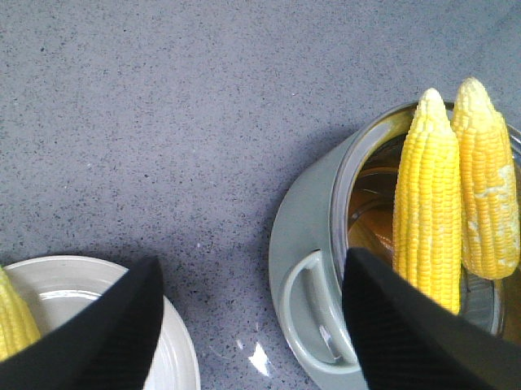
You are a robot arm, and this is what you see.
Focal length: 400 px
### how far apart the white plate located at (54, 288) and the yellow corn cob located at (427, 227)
~27.5 cm

